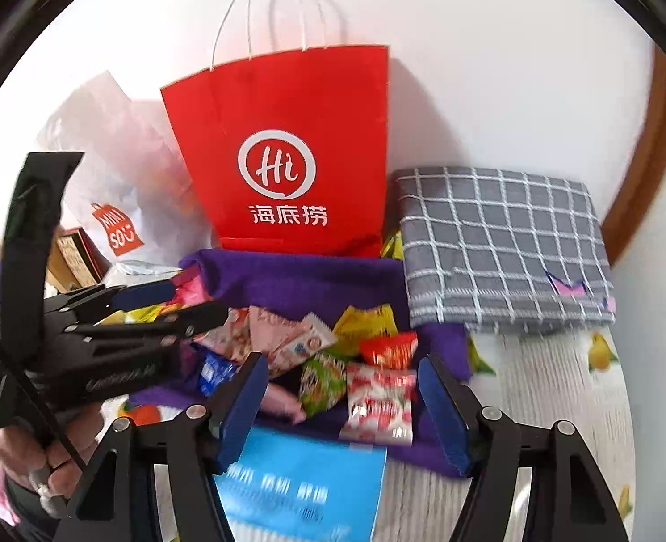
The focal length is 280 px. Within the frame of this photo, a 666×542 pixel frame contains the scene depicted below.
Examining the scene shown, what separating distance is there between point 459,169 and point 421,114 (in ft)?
0.32

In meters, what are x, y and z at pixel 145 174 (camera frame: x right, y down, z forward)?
(-0.237, -0.124, 0.273)

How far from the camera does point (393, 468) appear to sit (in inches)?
7.95

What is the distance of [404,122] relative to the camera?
1.059 feet

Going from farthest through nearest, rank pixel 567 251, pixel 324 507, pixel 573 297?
1. pixel 567 251
2. pixel 573 297
3. pixel 324 507

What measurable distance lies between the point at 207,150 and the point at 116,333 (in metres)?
0.23

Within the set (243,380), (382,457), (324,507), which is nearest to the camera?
(243,380)

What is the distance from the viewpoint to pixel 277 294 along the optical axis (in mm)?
345

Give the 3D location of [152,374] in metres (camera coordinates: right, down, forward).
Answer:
(-0.079, 0.043, 0.094)

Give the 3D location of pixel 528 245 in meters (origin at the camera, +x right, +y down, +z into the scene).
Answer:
(0.262, -0.038, 0.303)

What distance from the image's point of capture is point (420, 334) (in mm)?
275

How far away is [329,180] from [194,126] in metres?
0.16

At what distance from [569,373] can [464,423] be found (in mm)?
315

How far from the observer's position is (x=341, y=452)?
0.562 feet

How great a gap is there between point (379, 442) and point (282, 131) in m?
0.30

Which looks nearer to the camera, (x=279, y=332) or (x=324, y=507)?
(x=324, y=507)

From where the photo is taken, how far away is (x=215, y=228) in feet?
1.15

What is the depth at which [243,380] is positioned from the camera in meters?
0.09

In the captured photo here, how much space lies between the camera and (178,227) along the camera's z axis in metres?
0.34

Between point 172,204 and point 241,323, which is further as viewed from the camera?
point 172,204

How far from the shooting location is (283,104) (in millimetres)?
216

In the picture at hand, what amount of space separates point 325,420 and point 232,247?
0.26 metres

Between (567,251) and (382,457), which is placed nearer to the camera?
(382,457)
